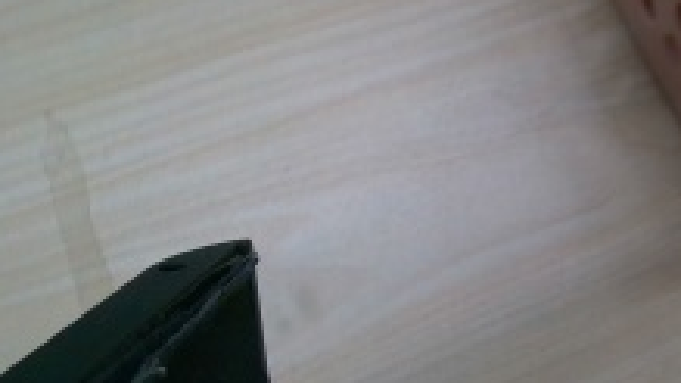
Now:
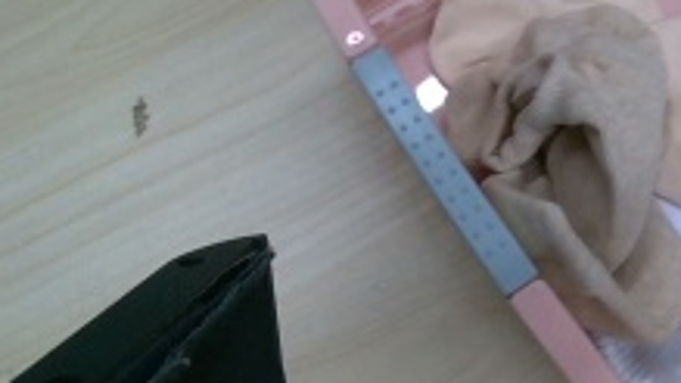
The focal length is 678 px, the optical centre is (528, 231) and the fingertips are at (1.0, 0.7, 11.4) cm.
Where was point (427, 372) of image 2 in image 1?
[543, 203]
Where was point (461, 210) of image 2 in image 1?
out of view
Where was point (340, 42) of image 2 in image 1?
out of view
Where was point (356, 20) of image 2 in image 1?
out of view
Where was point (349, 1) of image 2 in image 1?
out of view
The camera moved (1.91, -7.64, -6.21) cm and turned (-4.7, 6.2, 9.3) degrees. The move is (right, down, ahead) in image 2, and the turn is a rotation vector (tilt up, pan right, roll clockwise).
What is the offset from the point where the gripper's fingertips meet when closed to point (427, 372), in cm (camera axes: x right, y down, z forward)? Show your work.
In image 1: (543, 203)
Lens distortion: small
Without the rotation = (543, 203) rotated by (4.7, -6.2, -9.3) degrees = (460, 151)
Parallax in y = 151 - 372 = -221 px
Pixels from centre = 151 - 231 = -80 px
Depth = (focal length * move down - pixels from centre * move ahead) / parallax = (678 * (-7.64) - (-80) * (-6.21)) / (-221) = (-5179.92 - 496.8) / (-221) = -5676.72 / (-221) = 25.7 cm
Right of the camera = (x - centre x) * depth / focal length = (427 - 528) * 25.7 / 678 = -3.8 cm
Down from the camera = (y - centre y) * depth / focal length = (372 - 231) * 25.7 / 678 = 5.3 cm
From the fingertips = (right, down, depth) - fingertips = (-3.8, 5.3, 25.7) - (1.0, 0.7, 11.4) = (-4.8, 4.6, 14.3) cm
Between the fingers? no
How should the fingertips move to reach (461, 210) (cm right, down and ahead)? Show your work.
In image 1: out of view, so can't triangulate
Depth ~ 18.3 cm
Right of the camera = (x - centre x) * depth / focal length = (461 - 528) * 18.3 / 678 = -1.8 cm
Down from the camera = (y - centre y) * depth / focal length = (210 - 231) * 18.3 / 678 = -0.6 cm
From the fingertips = (right, down, depth) - fingertips = (-1.8, -0.6, 18.3) - (1.0, 0.7, 11.4) = (-2.8, -1.3, 6.9) cm
Between the fingers? no
